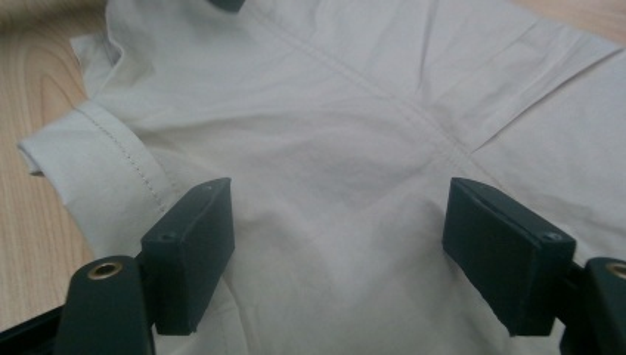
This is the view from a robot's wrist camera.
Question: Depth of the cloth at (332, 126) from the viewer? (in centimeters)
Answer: 13.5 centimeters

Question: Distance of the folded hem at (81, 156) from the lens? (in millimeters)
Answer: 82 millimeters

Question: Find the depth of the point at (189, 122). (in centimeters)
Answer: 13.1 centimeters

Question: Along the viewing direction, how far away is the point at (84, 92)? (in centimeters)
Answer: 17.5 centimeters

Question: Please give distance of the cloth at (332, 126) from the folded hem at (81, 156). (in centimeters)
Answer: 8.8 centimeters

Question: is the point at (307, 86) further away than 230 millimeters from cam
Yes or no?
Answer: No

